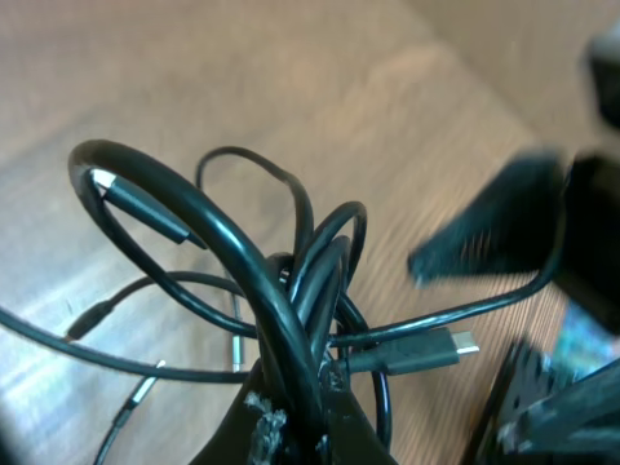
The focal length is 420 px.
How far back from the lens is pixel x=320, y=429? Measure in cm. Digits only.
8
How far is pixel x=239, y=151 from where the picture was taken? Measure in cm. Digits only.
44
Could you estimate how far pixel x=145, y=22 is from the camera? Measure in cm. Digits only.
46
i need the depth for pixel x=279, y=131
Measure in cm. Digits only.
48
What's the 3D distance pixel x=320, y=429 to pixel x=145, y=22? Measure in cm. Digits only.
50
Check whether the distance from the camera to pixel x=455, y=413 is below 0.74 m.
yes
